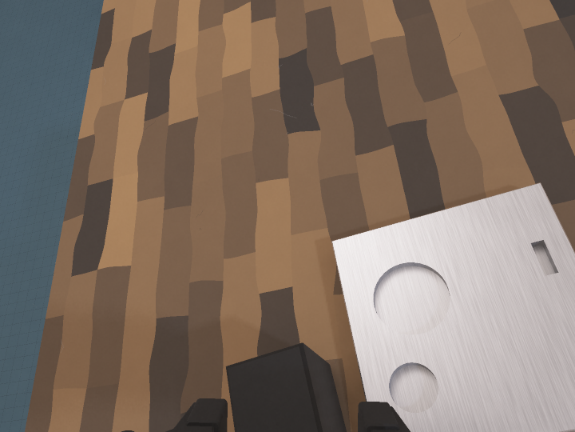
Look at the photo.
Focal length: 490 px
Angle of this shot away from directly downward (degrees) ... 33
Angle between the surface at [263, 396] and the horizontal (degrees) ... 0
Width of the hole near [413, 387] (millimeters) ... 20
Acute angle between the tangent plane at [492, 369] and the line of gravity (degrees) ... 90
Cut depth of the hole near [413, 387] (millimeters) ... 5
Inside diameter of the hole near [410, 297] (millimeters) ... 34
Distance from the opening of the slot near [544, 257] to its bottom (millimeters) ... 5
